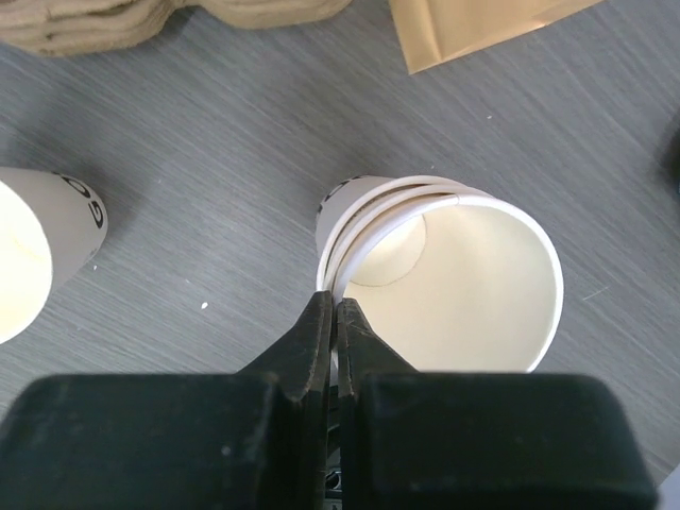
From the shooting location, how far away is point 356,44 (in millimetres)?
288

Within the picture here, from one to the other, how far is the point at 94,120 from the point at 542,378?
314 mm

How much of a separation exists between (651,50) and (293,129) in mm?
290

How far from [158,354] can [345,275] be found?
0.795 ft

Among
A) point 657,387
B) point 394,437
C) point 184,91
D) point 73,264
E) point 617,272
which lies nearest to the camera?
point 394,437

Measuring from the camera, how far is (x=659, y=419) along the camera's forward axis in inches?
16.93

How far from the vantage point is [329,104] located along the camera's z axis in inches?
11.63

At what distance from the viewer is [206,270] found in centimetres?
31.0

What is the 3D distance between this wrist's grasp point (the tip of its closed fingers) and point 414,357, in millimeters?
58

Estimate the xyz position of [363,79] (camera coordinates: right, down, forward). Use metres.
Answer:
(0.016, -0.125, 0.295)

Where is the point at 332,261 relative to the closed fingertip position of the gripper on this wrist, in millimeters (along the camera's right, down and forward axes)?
(-1, -15, 3)

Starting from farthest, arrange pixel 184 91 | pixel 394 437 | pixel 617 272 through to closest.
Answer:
pixel 617 272, pixel 184 91, pixel 394 437

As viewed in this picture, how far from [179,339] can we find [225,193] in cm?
11.9

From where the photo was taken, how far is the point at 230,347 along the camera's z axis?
32.8 cm

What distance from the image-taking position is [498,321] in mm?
176

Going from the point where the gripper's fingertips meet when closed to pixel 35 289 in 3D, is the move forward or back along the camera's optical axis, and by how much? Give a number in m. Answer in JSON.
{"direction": "forward", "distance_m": 0.044}

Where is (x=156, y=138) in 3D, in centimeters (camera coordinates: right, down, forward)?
(-12.6, -7.9, 28.2)

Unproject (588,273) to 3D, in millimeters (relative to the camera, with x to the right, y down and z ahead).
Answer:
(220, 17, 369)

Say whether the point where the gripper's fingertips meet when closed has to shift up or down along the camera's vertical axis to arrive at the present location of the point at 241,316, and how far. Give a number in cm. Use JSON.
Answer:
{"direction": "down", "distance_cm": 3.0}

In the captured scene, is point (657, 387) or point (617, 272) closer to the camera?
point (617, 272)

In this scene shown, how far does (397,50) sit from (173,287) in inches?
9.32

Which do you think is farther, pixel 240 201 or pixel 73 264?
pixel 240 201

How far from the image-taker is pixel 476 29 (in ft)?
0.647

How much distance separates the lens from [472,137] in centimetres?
31.9

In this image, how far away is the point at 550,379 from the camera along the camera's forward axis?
34 mm

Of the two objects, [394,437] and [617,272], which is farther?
[617,272]

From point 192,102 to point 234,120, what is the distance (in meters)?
0.029
